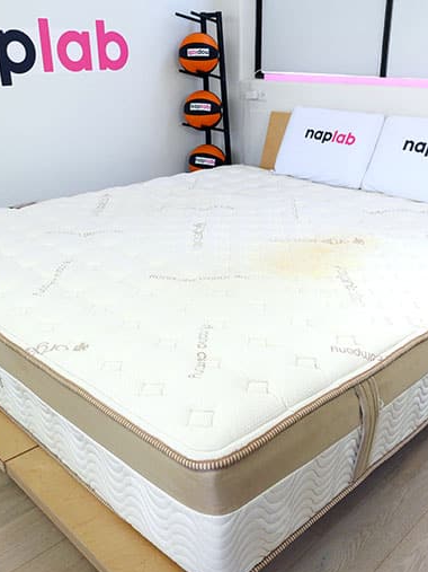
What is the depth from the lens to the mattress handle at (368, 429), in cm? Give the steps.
Edges: (366, 379), (363, 477)
Actual size across the line of sight ≈ 23.2 cm
Size in pixels = √((366 − 363)² + (477 − 379)²) = 98 px
Focal length ≈ 550 px
Depth = focal length × actual size / size in pixels = 550 × 23.2 / 98 = 130.2 cm
